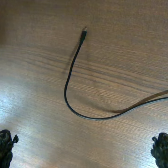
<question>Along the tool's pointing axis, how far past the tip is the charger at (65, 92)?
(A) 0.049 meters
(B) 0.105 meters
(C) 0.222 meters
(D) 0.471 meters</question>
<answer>C</answer>
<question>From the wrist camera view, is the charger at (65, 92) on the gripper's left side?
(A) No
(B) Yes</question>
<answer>B</answer>
